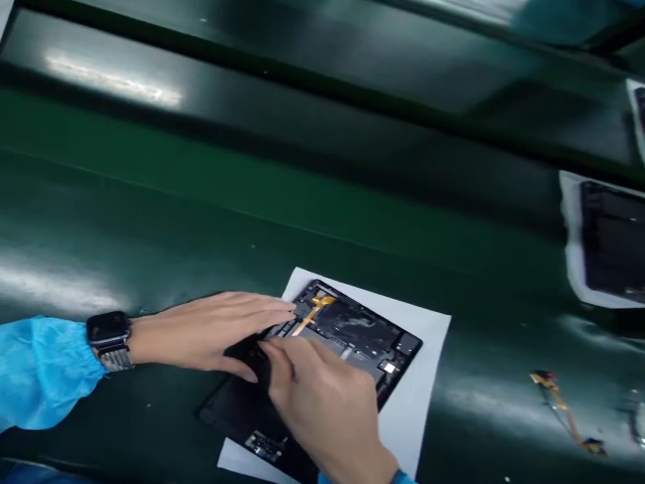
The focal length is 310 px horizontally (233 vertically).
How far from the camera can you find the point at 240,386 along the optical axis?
0.306m

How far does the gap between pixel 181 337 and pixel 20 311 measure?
0.555 feet

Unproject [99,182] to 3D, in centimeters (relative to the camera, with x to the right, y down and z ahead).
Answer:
(-23.2, -9.7, 29.8)

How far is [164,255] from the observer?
312 mm

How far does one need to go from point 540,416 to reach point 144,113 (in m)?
0.678

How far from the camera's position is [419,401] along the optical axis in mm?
412

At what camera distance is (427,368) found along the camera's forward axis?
435mm

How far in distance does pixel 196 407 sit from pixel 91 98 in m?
0.500

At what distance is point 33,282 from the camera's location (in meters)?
0.222

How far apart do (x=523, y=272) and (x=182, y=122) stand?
52.7 centimetres

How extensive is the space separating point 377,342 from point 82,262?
13.79 inches

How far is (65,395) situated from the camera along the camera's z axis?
17.3 cm

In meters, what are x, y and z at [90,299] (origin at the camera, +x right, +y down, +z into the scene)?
(-0.214, 0.074, 0.249)

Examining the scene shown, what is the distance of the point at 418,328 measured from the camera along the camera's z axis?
17.68 inches

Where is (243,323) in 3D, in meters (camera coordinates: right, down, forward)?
(-0.061, 0.095, 0.274)

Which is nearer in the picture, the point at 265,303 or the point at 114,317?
the point at 114,317

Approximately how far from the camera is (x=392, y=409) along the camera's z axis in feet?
1.279

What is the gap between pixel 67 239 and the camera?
0.258 m

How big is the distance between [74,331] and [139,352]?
0.062 meters
